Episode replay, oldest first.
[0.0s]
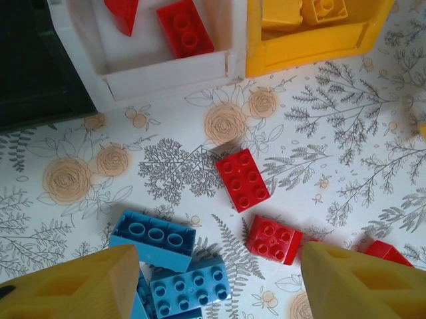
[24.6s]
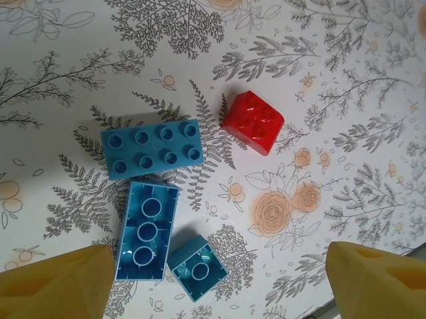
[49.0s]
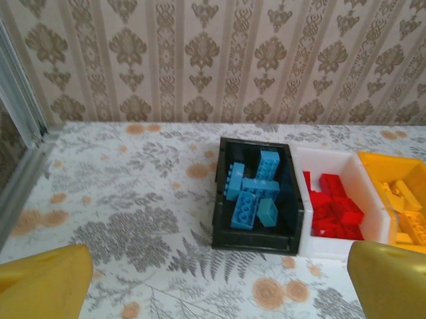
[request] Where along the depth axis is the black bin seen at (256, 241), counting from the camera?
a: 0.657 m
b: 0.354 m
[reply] b
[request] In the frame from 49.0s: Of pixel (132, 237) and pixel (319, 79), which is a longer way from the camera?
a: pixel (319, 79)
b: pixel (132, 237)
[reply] a
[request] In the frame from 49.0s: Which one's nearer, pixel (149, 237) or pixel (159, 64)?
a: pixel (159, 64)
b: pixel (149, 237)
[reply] b
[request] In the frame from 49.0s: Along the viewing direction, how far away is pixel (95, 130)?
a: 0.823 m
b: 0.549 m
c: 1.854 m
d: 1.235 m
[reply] b
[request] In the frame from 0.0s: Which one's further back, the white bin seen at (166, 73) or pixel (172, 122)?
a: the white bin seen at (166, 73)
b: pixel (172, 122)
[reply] b
